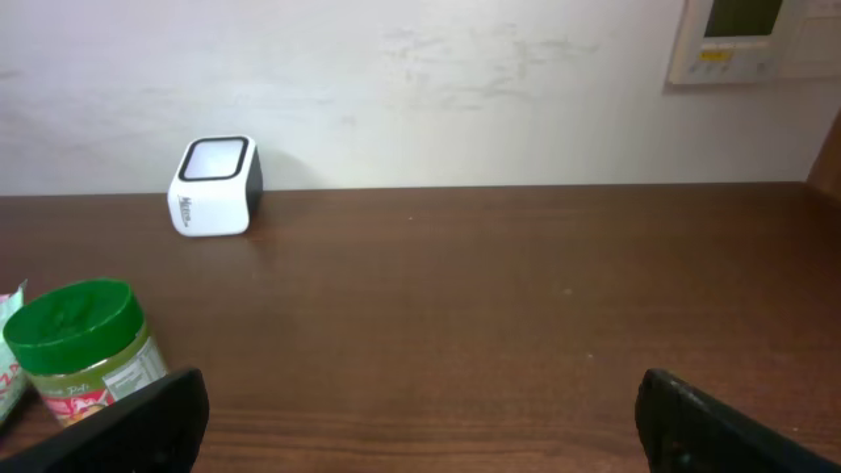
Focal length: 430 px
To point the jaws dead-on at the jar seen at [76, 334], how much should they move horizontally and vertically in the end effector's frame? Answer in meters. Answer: 0.197 m left / 0.082 m down
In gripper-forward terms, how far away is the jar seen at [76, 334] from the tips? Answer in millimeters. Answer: 124 mm
